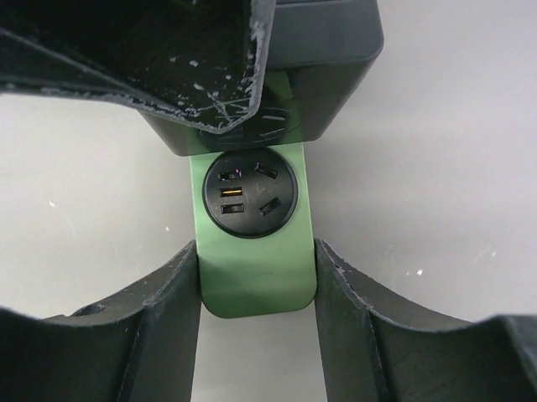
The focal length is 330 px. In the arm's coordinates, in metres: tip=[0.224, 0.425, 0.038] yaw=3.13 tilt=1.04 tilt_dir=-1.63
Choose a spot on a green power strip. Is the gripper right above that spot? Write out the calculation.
Green power strip: at (256, 271)
Where the gripper would land: (260, 248)
Offset right in the image ≈ -0.003 m
Offset up in the image ≈ -0.010 m
Image right, in the arm's axes = (cos(yaw), sin(yaw)) = (cos(3.13), sin(3.13)) = (-1.000, 0.012)
Image up, in the arm's axes = (-sin(yaw), cos(yaw)) = (-0.012, -1.000)
Move = offset right * image right + offset up * image up = -0.003 * (-1.000, 0.012) + (-0.010) * (-0.012, -1.000) = (0.003, 0.010) m
Target = tip + move = (0.224, 0.425) + (0.003, 0.010) = (0.227, 0.435) m
Distance to move = sqrt(0.003^2 + 0.010^2) = 0.010 m
Lined up (within 0.02 m)? 0.010 < 0.02, so yes
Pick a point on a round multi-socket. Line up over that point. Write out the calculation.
Round multi-socket: at (250, 197)
Where the gripper would land: (260, 248)
Offset right in the image ≈ -0.006 m
Offset up in the image ≈ 0.018 m
Image right, in the arm's axes = (cos(yaw), sin(yaw)) = (cos(3.13), sin(3.13)) = (-1.000, 0.012)
Image up, in the arm's axes = (-sin(yaw), cos(yaw)) = (-0.012, -1.000)
Move = offset right * image right + offset up * image up = -0.006 * (-1.000, 0.012) + 0.018 * (-0.012, -1.000) = (0.006, -0.018) m
Target = tip + move = (0.224, 0.425) + (0.006, -0.018) = (0.230, 0.407) m
Distance to move = sqrt(0.006^2 + (-0.018)^2) = 0.019 m
Lined up already (within 0.02 m)? 0.019 < 0.02, so yes
